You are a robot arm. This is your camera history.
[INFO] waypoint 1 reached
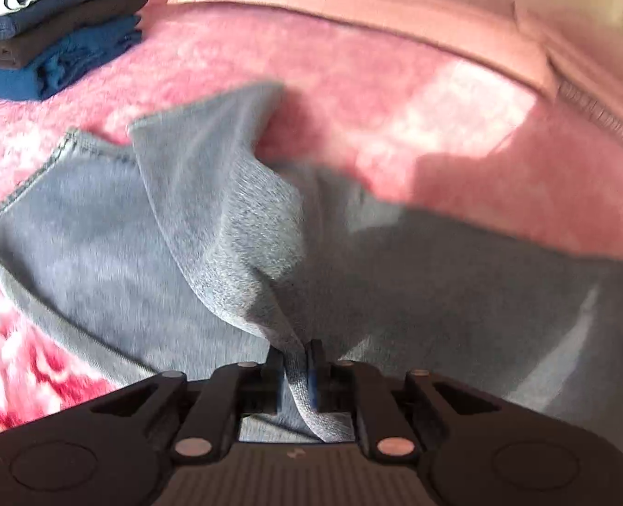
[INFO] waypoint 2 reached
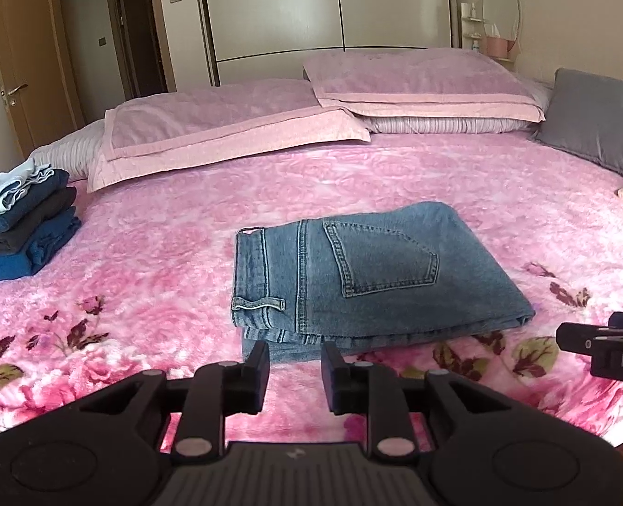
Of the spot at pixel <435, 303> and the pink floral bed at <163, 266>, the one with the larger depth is the pink floral bed at <163, 266>.
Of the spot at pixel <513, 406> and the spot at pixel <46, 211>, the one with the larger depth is the spot at pixel <46, 211>.
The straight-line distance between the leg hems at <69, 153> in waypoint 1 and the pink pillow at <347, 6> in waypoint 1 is 51 centimetres.
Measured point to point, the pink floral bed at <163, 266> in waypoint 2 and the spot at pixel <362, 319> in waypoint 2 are 31 centimetres apart.
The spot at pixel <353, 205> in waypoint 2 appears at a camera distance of 61 centimetres.
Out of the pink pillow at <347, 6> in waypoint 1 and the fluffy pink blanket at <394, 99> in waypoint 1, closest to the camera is the fluffy pink blanket.
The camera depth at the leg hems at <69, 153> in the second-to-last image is 25 centimetres.
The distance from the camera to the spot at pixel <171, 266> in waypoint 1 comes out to 20 centimetres.
